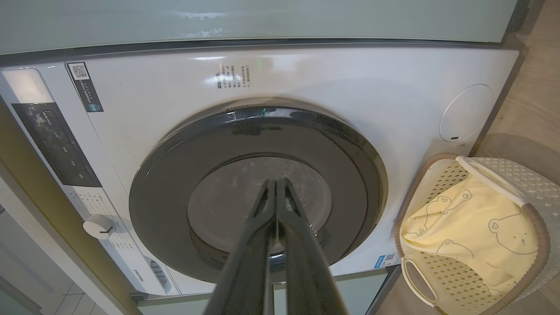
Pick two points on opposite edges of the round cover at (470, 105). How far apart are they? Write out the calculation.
True size ≈ 11.2 cm
Endpoints: (451, 142), (482, 84)
Size in pixels = sqrt((482 - 451)^2 + (142 - 84)^2) = 66 px
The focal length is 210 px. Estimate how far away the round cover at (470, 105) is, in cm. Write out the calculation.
Depth = focal length * true size / size in pixels = 210 * 11.2 / 66 = 35.6 cm
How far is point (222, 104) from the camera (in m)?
0.30
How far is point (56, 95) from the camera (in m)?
0.27
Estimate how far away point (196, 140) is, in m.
0.29
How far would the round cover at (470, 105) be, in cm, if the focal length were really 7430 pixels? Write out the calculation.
Depth = focal length * true size / size in pixels = 7430 * 11.2 / 66 = 1260.8 cm
